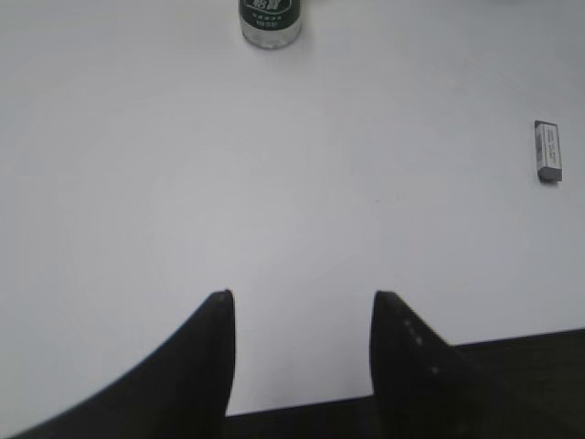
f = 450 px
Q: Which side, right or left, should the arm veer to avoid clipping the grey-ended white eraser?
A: left
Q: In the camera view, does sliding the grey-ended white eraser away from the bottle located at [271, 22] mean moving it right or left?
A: right
